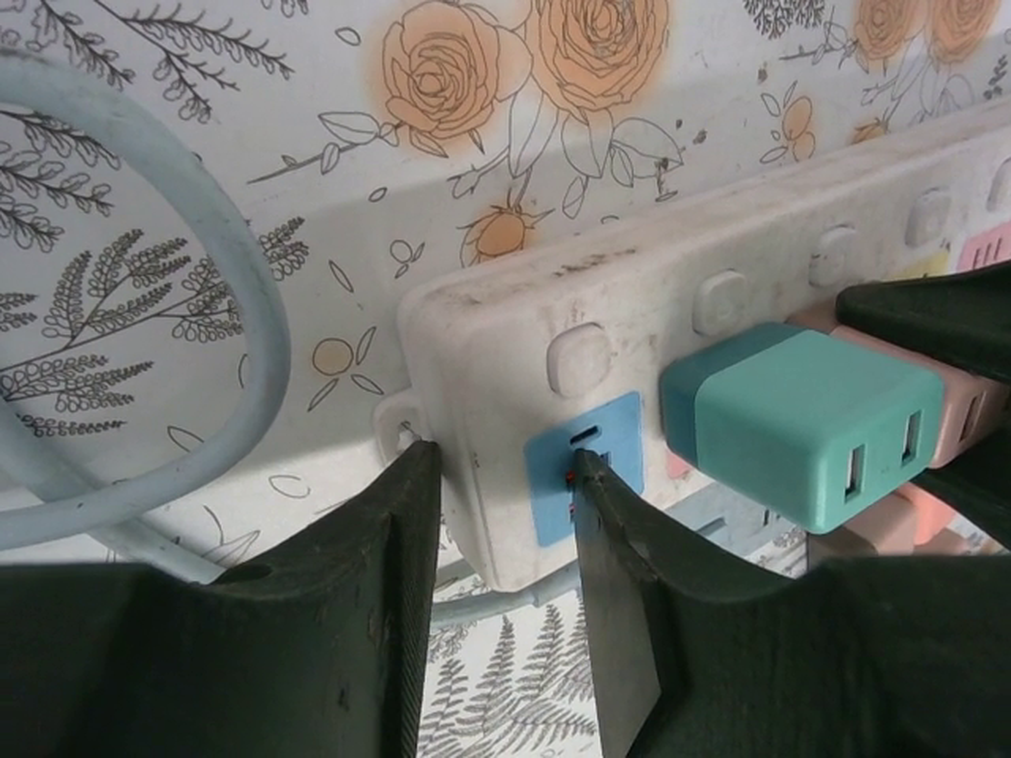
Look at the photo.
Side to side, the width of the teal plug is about 5.9 centimetres.
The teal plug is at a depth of 11.9 centimetres.
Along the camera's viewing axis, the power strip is 12.8 centimetres out.
